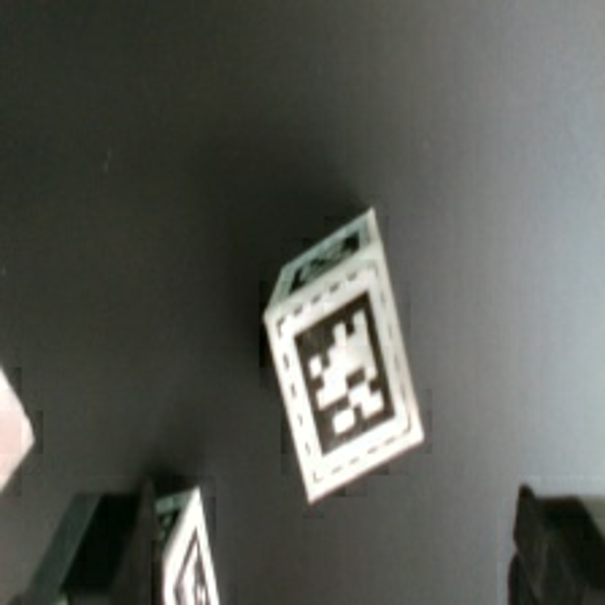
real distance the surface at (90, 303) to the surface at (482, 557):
0.138 metres
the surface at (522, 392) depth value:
0.133 metres
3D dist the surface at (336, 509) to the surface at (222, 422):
0.042 metres
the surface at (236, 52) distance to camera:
0.126 metres
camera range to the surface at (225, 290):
0.137 metres
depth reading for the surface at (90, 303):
0.142 metres
